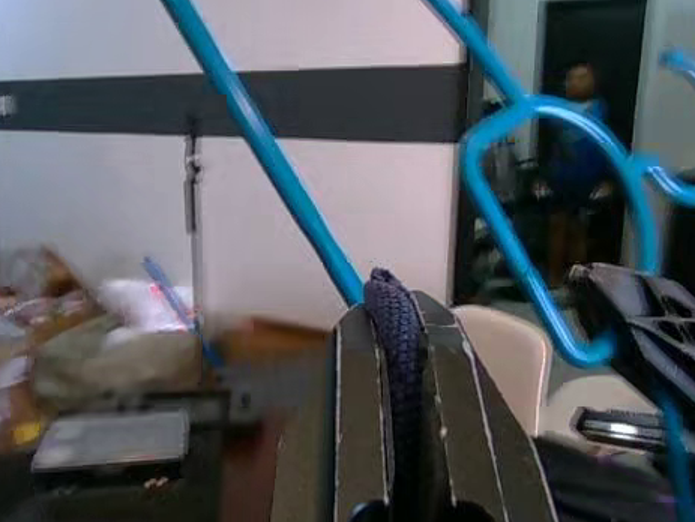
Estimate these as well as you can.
The estimated depth of the spot at pixel (x=464, y=470) from the camera is sixty-nine millimetres.
Subtracting the depth of the spot at pixel (x=392, y=402) from that of the spot at pixel (x=125, y=450) gives five hundred eighty-nine millimetres.
distance from the spot at pixel (x=364, y=348) to the spot at pixel (x=392, y=402) is roughly eight millimetres
In terms of distance to the camera, between the spot at pixel (x=63, y=486) and the spot at pixel (x=364, y=348) the larger belongs to the spot at pixel (x=63, y=486).
Of the spot at pixel (x=464, y=483) and the spot at pixel (x=200, y=414), the one nearer the lens is the spot at pixel (x=464, y=483).
The estimated distance from the spot at pixel (x=200, y=414) to the spot at pixel (x=63, y=486) is one hundred eighty-four millimetres.
